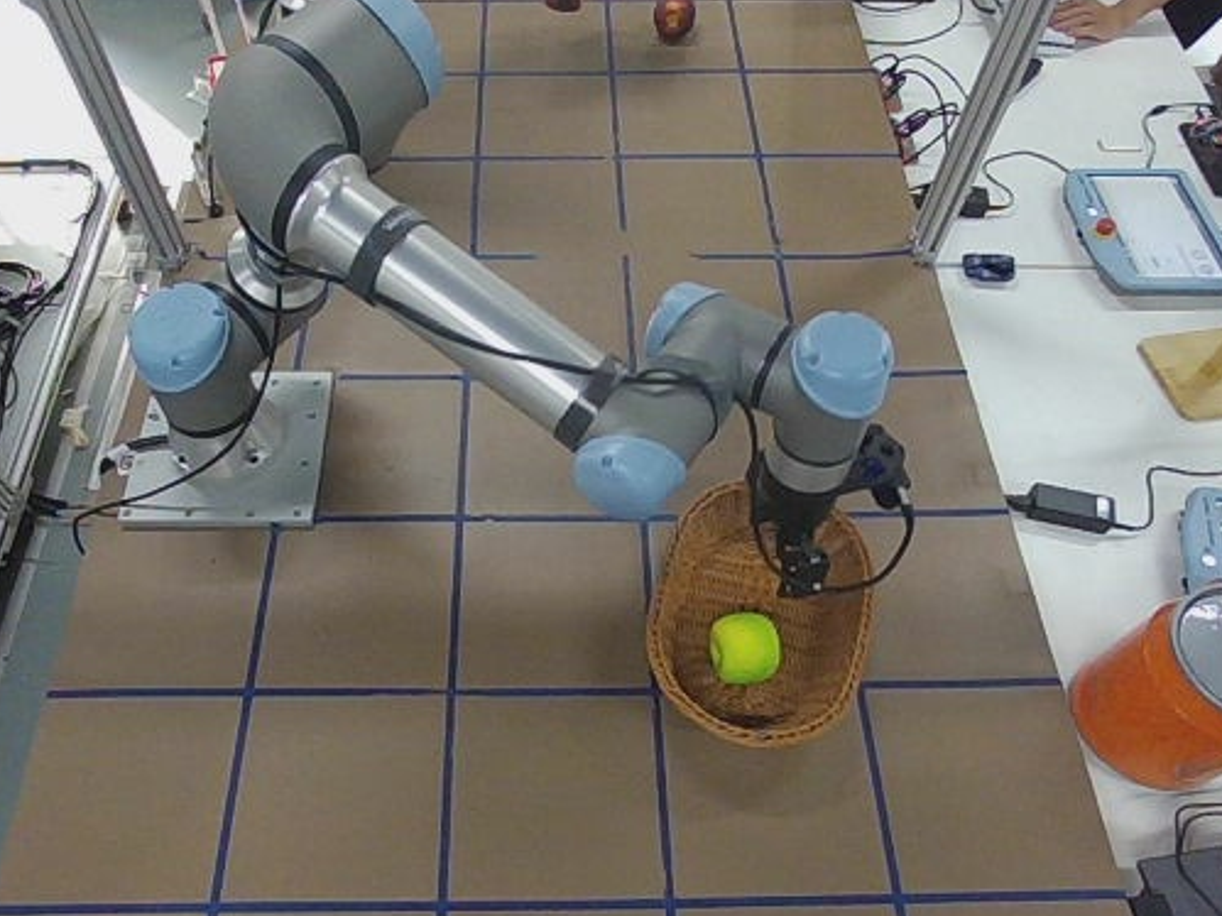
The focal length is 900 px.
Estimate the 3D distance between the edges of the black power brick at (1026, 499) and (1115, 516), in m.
0.123
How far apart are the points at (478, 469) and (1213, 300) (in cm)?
123.3
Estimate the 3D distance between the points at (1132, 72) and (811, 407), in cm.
166.9
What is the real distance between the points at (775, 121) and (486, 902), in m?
1.385
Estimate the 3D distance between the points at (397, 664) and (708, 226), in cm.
88.2
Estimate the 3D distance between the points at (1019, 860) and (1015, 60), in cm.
96.4
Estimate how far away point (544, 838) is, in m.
0.980
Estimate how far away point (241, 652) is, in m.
1.090
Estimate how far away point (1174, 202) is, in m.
1.554
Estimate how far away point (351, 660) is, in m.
1.086
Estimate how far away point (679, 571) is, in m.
1.093
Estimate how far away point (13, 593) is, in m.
2.054
